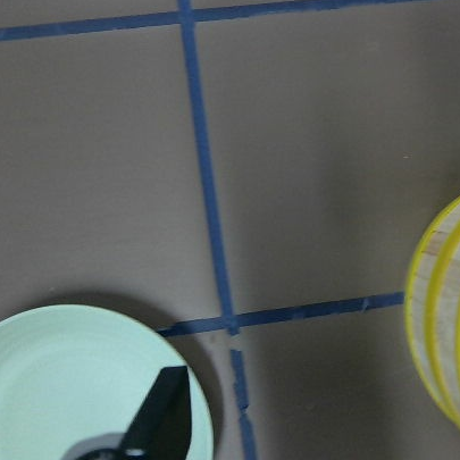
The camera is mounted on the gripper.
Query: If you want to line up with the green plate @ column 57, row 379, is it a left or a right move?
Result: Left
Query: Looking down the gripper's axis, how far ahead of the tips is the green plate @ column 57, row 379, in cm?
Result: Around 24 centimeters
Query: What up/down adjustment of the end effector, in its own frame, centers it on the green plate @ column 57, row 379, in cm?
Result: Down: 12 centimeters
